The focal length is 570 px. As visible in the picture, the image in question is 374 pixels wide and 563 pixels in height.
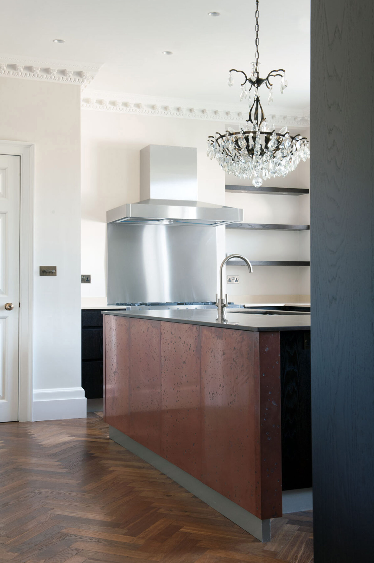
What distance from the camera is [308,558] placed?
6.95ft

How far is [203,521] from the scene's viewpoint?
98.1 inches

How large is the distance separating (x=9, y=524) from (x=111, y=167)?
4.07 metres

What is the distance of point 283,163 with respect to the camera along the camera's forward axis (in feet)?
12.9

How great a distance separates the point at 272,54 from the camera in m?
4.81

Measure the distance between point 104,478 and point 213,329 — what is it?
118 cm

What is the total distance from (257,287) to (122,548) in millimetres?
4706

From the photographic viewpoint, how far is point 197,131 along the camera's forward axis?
626 centimetres

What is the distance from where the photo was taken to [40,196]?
16.0 ft

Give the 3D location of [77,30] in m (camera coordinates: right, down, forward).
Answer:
(-0.83, -1.89, 4.35)

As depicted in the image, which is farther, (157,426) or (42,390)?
(42,390)

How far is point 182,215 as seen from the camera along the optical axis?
18.3 ft

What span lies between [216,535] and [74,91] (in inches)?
156

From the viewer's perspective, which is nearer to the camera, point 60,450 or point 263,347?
point 263,347

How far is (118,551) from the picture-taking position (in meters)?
2.21

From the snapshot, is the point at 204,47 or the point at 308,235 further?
the point at 308,235

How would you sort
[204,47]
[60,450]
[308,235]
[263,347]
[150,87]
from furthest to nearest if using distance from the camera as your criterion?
[308,235] > [150,87] > [204,47] > [60,450] > [263,347]

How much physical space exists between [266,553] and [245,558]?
3.6 inches

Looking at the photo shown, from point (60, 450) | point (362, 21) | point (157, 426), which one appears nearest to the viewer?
point (362, 21)

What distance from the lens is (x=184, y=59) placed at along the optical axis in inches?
193

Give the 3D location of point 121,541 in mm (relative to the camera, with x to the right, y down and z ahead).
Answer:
(-260, 1037, 2299)

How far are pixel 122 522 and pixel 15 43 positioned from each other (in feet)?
12.3

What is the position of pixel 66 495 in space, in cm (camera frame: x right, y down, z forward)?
(-60, 107, 288)
